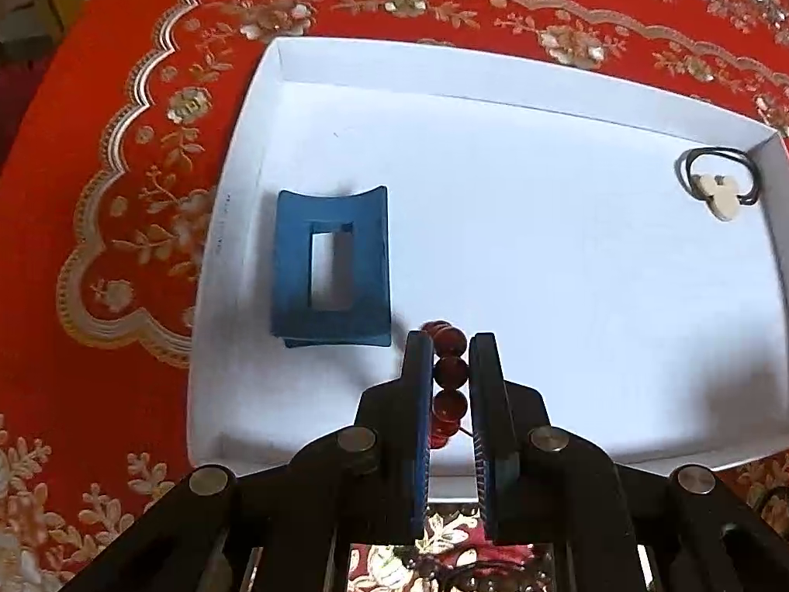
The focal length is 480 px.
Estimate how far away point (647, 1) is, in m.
0.359
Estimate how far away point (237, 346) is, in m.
0.190
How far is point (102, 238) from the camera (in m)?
0.197
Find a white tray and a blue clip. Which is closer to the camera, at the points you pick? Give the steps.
White tray: pixel (670, 335), depth ≈ 23.1 cm
Blue clip: pixel (360, 216), depth ≈ 19.7 cm
Depths: 19.7 < 23.1
Closer: blue clip
